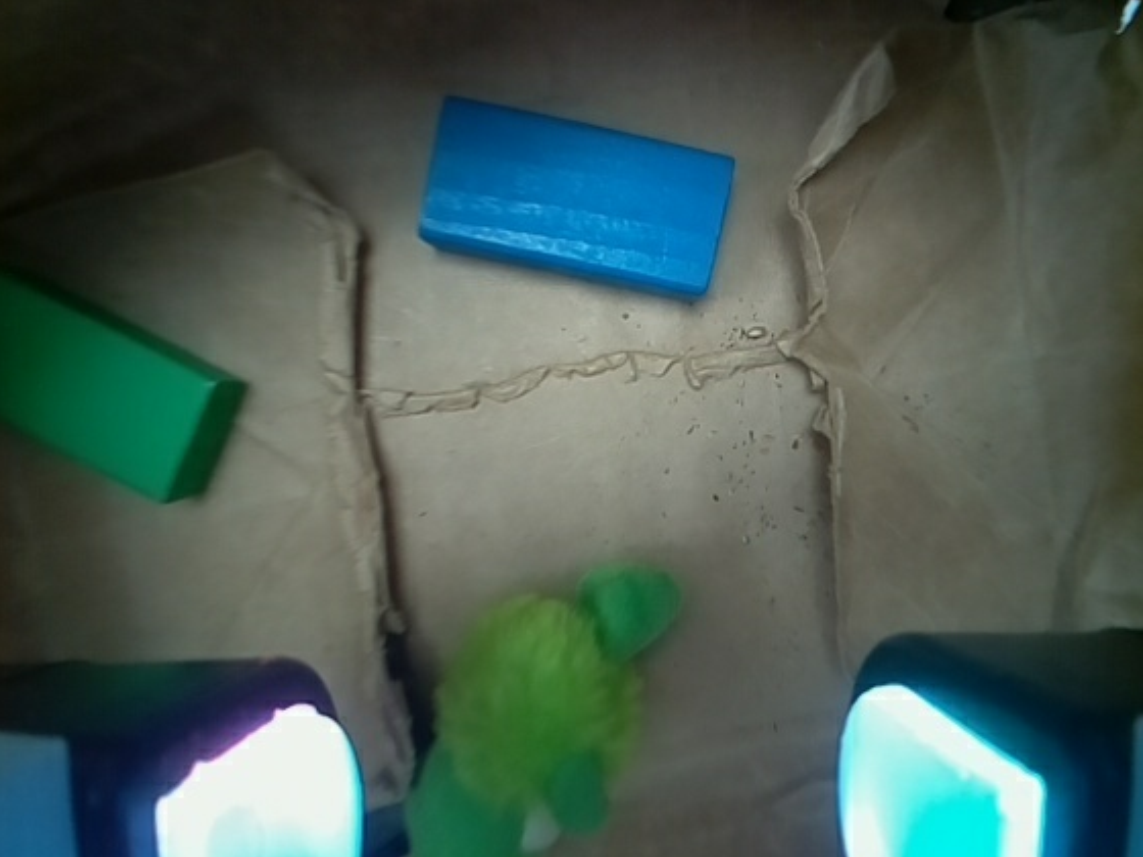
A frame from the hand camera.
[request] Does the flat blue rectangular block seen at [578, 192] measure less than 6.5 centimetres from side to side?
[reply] yes
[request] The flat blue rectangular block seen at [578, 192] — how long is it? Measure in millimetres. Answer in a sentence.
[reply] The length of the flat blue rectangular block seen at [578, 192] is about 62 millimetres.
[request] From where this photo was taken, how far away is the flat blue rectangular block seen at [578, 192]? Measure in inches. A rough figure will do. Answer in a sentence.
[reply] The range from the camera to the flat blue rectangular block seen at [578, 192] is 5 inches.
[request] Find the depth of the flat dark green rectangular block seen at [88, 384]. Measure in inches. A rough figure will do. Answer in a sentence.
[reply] The camera is separated from the flat dark green rectangular block seen at [88, 384] by 6 inches.
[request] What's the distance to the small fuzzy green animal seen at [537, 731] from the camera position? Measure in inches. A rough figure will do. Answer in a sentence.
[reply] The distance between the lens and the small fuzzy green animal seen at [537, 731] is 5 inches.
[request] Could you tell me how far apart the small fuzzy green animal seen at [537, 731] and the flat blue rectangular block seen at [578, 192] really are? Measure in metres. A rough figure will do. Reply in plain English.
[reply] Straight-line distance, the small fuzzy green animal seen at [537, 731] to the flat blue rectangular block seen at [578, 192]: 0.11 metres.
